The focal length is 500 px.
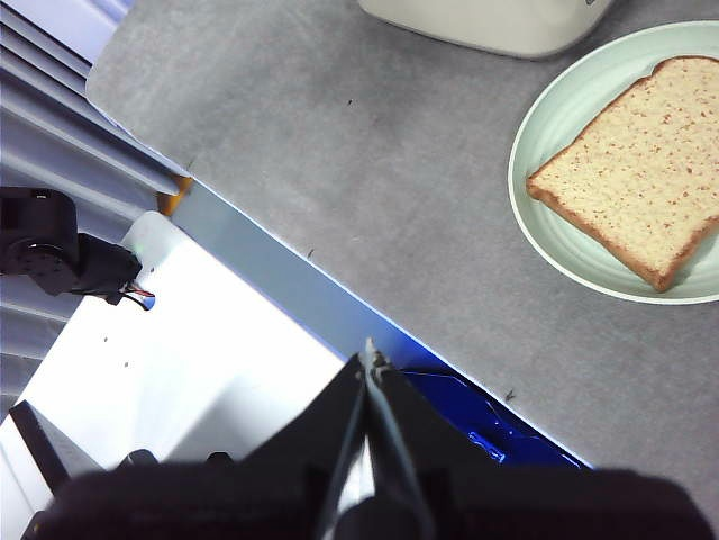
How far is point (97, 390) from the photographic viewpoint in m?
0.55

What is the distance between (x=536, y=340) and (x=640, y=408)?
74 mm

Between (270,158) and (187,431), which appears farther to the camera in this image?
(270,158)

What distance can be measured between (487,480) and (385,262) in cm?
37.0

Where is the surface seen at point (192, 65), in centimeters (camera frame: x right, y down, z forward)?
(-22.0, -25.3, 63.6)

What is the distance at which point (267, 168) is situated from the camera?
52.4 centimetres

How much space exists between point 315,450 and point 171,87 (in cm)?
66.4

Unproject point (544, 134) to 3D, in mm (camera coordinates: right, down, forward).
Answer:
(131, -100, 380)

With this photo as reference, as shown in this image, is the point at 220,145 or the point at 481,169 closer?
the point at 481,169

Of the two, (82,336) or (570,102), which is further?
(82,336)

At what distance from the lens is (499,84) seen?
0.42 m

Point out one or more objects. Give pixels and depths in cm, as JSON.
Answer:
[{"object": "plate", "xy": [539, 225], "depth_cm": 36.3}]

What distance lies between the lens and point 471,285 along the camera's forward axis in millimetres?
385

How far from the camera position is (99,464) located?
521 mm

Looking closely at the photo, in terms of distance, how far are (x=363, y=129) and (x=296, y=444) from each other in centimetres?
42.6

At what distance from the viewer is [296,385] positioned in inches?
17.38

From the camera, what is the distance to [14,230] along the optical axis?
0.43 metres

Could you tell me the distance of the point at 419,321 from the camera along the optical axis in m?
0.40
